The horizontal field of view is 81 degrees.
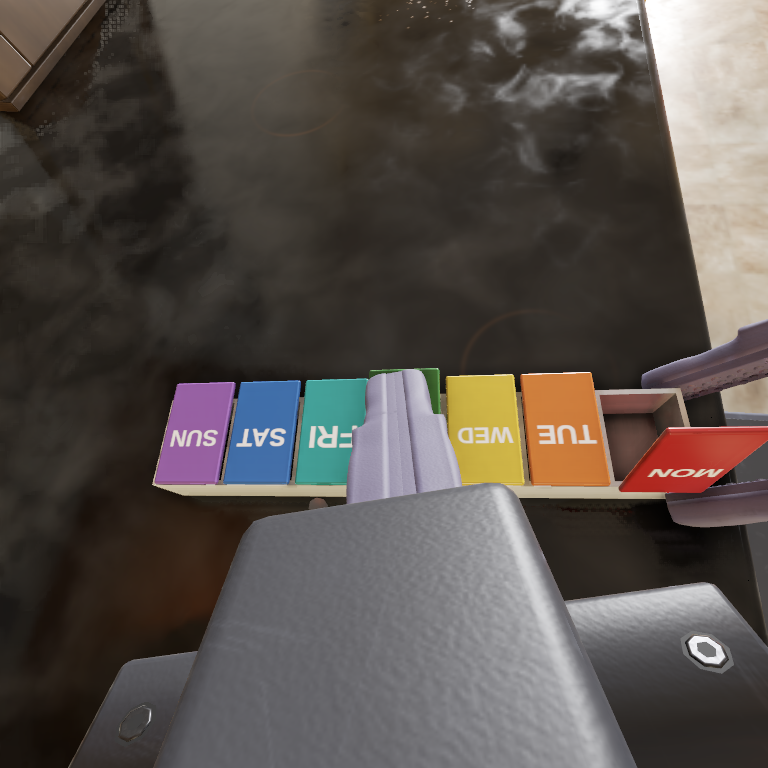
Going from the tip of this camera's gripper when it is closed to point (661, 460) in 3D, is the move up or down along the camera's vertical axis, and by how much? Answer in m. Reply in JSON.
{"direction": "down", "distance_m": 0.020}

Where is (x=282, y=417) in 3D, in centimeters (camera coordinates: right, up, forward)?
(-4.3, -1.4, 18.7)

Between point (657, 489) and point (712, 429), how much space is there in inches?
1.62

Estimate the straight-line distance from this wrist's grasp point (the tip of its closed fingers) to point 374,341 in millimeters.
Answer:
65

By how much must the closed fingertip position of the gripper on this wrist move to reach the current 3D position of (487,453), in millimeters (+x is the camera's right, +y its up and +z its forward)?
(34, -23, 1)

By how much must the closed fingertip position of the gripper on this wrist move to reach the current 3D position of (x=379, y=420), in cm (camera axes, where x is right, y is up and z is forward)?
(-0.6, -0.8, -3.7)

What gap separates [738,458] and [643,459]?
1.00 inches

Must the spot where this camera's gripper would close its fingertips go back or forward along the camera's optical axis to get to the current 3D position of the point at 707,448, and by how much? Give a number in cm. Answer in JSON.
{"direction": "back", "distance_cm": 4.1}

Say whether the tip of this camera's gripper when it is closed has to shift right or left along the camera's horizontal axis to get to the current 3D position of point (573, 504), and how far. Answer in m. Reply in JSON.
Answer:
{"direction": "right", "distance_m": 0.073}

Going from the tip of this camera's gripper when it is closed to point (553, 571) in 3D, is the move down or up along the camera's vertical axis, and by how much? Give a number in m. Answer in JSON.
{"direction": "down", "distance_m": 0.070}

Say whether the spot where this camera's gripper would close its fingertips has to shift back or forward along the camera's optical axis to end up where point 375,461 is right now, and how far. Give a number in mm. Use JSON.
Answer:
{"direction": "back", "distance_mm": 56}

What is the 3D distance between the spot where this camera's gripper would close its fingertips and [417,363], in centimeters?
5.3

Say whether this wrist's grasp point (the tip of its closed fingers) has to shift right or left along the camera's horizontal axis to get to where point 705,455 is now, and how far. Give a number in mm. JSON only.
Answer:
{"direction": "right", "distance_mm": 90}

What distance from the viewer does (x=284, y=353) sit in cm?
23.2

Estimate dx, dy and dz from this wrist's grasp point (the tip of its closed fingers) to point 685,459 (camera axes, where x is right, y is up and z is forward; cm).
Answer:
(8.6, -2.0, -3.4)

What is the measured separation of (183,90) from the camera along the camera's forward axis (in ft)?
1.118

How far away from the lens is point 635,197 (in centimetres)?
24.2

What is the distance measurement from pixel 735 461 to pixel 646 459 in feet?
0.082

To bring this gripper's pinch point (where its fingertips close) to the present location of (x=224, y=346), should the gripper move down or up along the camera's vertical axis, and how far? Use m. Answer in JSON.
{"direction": "up", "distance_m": 0.023}

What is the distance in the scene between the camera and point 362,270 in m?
0.247
